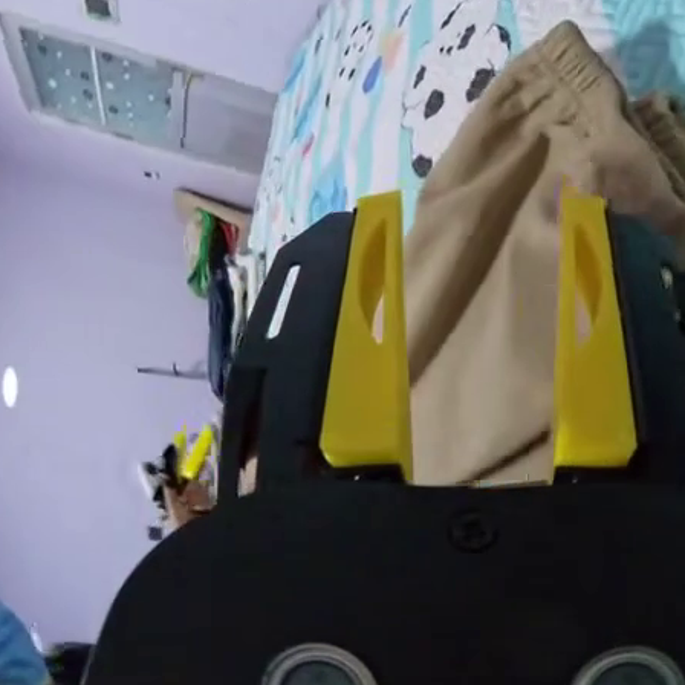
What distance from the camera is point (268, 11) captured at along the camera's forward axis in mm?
1223

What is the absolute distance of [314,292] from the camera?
9.2 cm

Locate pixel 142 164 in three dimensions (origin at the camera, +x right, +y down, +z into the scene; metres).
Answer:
(-1.362, -1.024, 2.594)

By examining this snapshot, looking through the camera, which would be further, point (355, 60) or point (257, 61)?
point (257, 61)

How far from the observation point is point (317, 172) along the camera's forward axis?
78.6 cm

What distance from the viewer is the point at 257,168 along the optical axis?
2507mm

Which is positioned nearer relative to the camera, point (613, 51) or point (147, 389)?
point (613, 51)

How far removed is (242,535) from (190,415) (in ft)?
10.740

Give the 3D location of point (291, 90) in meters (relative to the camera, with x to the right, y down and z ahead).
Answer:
(-0.231, -0.866, 1.389)

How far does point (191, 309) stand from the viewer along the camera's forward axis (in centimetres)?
320.5

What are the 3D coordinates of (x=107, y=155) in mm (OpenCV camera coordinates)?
(-1609, -1049, 2532)

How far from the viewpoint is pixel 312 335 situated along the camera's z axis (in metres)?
0.086

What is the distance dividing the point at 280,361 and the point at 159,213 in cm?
353.0

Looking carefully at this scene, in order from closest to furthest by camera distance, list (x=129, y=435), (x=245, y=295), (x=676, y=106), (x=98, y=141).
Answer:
(x=676, y=106) < (x=245, y=295) < (x=98, y=141) < (x=129, y=435)

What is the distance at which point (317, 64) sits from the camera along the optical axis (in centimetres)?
108.0

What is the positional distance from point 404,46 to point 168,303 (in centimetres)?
302.7

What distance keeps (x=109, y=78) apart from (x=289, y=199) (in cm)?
153.0

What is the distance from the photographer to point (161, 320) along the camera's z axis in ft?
10.319

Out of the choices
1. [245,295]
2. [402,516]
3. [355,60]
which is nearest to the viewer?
[402,516]

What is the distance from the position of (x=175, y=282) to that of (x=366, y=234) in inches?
132.40

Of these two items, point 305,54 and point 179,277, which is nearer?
point 305,54

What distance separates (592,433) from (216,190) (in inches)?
121.42

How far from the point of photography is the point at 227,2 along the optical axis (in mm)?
1202
